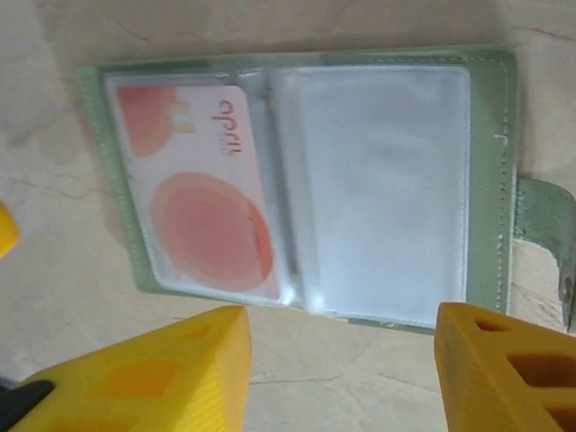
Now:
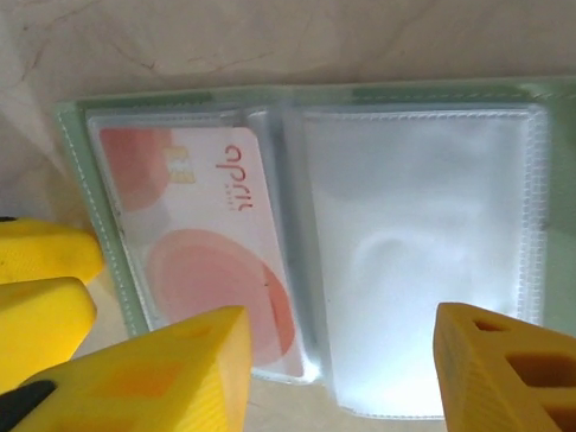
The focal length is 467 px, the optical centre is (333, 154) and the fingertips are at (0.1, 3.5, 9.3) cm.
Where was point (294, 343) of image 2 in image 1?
[273, 269]
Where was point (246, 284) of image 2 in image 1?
[233, 218]
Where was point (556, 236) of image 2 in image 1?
[475, 170]
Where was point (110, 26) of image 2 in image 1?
[114, 5]
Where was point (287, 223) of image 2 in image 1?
[269, 165]
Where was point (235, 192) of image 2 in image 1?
[226, 140]
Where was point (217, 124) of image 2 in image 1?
[214, 82]
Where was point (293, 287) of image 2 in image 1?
[273, 220]
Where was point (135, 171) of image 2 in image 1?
[145, 123]
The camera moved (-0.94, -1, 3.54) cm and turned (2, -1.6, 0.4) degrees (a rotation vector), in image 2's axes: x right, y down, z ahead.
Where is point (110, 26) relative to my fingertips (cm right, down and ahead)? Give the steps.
Same point in image 1: (114, 5)
Lens distortion: small
Without the rotation = (114, 5) rotated by (-2, 1.6, -0.4) degrees = (131, 26)
Parallax in x = 131 - 110 = 21 px
Pixels from centre = 131 - 333 = -202 px
Depth = (focal length · move right - pixels from centre · move ahead) / parallax = (467 · (-0.94) - (-202) · 3.54) / 21 = (-438.98 - (-715.08)) / 21 = 276.1 / 21 = 13.1 cm
Right of the camera = (x - centre x) · depth / focal length = (110 - 333) · 13.1 / 467 = -6.3 cm
Down from the camera = (y - centre y) · depth / focal length = (26 - 154) · 13.1 / 467 = -3.6 cm
From the fingertips = (right, down, depth) - fingertips = (-6.3, -3.6, 13.1) - (0.1, 3.5, 9.3) = (-6.4, -7.1, 3.8) cm
Is that point where the fingertips would close? no
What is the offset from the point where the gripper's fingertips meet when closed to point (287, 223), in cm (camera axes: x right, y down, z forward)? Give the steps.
Same point in image 1: (269, 165)
Lens distortion: small
Without the rotation = (269, 165) rotated by (-2, 1.6, -0.4) degrees = (282, 182)
Parallax in y = 182 - 223 = -41 px
Pixels from centre = 182 - 154 = 28 px
Depth = (focal length · move down - pixels from centre · move ahead) / parallax = (467 · (-1) - 28 · 3.54) / (-41) = (-467 - 99.12) / (-41) = -566.12 / (-41) = 13.8 cm
Right of the camera = (x - centre x) · depth / focal length = (287 - 333) · 13.8 / 467 = -1.4 cm
Down from the camera = (y - centre y) · depth / focal length = (223 - 154) · 13.8 / 467 = 2.0 cm
From the fingertips = (right, down, depth) - fingertips = (-1.4, 2.0, 13.8) - (0.1, 3.5, 9.3) = (-1.5, -1.5, 4.5) cm
Is that point where the fingertips would close? no
